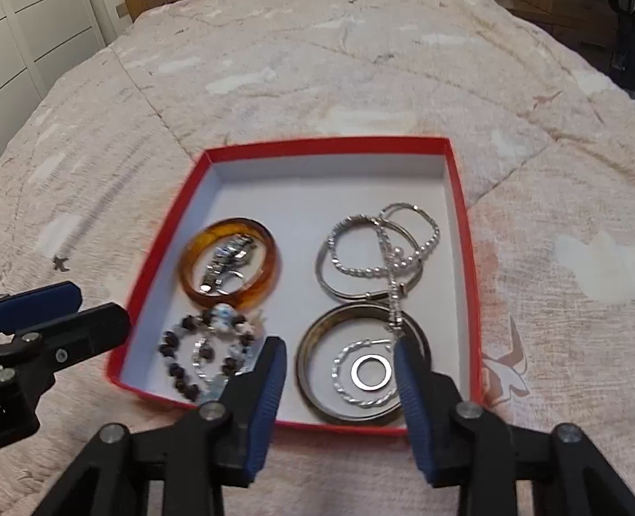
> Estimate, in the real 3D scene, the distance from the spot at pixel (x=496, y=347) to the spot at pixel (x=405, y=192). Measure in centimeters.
About 13.8 cm apart.
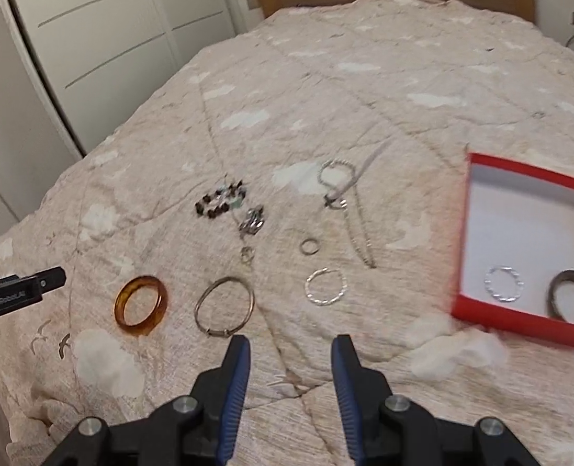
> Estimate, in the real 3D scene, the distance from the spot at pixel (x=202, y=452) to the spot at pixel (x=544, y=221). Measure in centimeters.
About 39.3 cm apart.
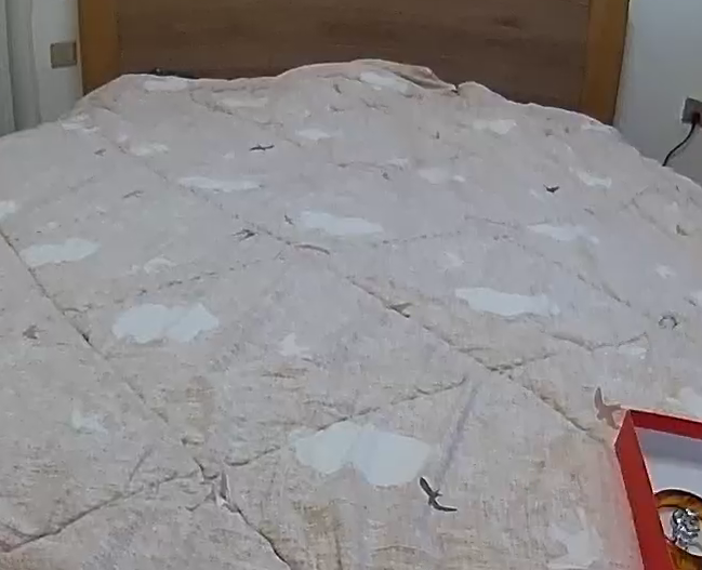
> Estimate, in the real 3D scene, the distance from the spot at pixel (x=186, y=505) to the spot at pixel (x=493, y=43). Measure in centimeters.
About 173.6 cm apart.
